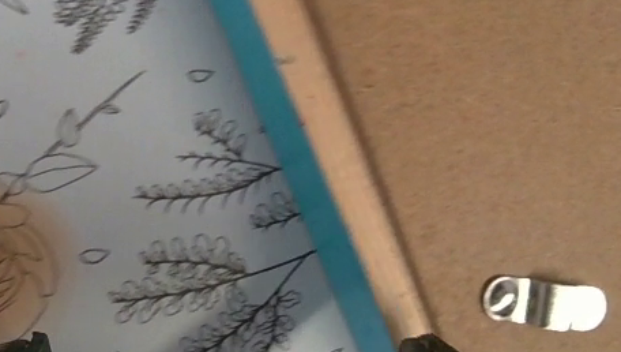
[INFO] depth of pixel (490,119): 0.108 m.
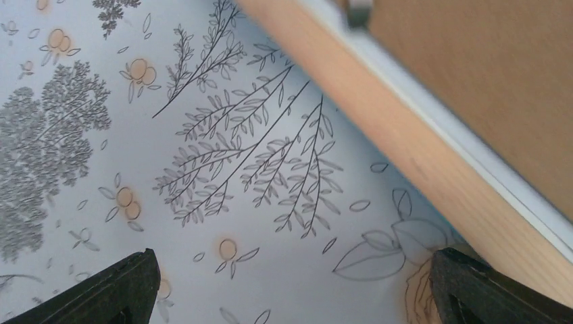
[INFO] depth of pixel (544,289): 0.082 m.
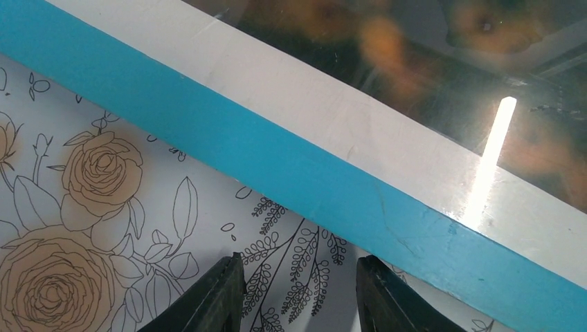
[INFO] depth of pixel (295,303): 0.098 m.
